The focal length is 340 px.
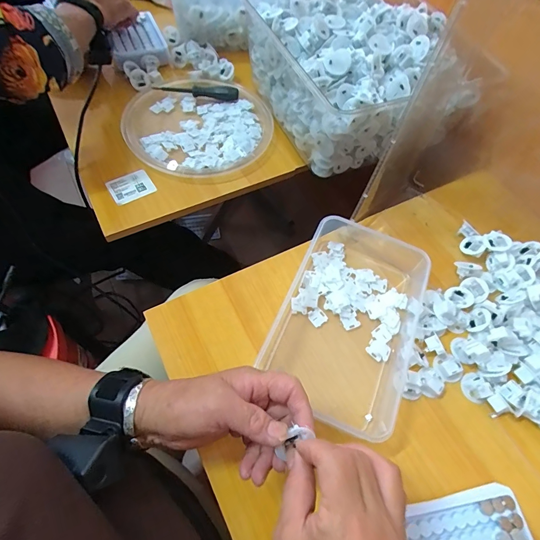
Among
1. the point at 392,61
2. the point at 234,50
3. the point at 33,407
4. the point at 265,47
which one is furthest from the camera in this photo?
the point at 234,50

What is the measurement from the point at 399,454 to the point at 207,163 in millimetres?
454

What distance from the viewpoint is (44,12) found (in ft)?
1.32

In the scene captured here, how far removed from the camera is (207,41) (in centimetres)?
68.1

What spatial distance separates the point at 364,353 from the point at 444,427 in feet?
0.37

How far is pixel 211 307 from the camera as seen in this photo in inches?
16.14

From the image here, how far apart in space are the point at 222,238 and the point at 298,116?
561 mm

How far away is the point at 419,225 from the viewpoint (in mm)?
505

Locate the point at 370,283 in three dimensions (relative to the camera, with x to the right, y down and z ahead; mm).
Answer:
(130, 17, 439)

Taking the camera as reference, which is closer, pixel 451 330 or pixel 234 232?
pixel 451 330

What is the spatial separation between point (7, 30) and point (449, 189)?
613 millimetres

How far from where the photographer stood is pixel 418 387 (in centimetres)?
37.2

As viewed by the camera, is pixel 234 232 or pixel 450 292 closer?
pixel 450 292

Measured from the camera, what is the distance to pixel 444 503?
12.48 inches

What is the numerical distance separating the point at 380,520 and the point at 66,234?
61.9 centimetres

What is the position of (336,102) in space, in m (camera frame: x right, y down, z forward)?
(0.088, -0.223, 0.448)

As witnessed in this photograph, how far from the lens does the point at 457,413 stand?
0.38 meters

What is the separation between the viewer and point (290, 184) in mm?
896

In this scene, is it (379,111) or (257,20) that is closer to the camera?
(379,111)

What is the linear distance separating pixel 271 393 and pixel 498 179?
52.9 centimetres

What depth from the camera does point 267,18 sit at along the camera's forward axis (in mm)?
514

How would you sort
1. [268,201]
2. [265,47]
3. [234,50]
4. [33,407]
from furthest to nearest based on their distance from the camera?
[268,201]
[234,50]
[265,47]
[33,407]

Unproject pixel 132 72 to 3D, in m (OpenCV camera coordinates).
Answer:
(-0.242, -0.346, 0.594)
